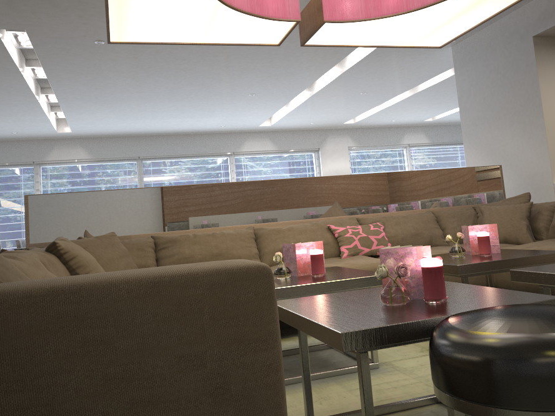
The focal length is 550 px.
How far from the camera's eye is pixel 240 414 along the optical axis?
2.70 ft

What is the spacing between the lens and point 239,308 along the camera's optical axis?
32.8 inches

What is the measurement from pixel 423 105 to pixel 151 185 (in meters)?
5.18

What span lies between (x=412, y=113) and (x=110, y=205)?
763 cm

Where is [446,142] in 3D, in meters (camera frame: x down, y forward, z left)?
(-1.44, 12.05, -3.74)

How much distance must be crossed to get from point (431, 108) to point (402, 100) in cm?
120

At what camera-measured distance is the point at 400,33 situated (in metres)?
3.71

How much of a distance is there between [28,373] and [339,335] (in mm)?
756

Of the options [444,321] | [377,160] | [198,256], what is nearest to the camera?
[444,321]

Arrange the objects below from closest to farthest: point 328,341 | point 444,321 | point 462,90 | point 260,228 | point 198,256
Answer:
point 444,321 < point 328,341 < point 198,256 < point 260,228 < point 462,90

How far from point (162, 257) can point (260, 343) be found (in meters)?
2.89

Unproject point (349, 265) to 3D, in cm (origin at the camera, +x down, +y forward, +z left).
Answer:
(35, 344, -45)

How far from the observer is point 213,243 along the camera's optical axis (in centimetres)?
370

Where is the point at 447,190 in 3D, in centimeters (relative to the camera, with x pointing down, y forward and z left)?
(-14, 458, -142)

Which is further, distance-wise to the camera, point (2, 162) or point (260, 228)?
point (2, 162)

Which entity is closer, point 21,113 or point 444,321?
point 444,321

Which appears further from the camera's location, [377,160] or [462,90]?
[377,160]

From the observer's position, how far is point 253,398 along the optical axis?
83 cm

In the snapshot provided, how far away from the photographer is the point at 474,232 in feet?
9.93

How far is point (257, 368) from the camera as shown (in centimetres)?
84

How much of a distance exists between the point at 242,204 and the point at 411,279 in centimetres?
250

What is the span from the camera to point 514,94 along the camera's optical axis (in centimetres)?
522

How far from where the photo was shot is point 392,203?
14.5ft
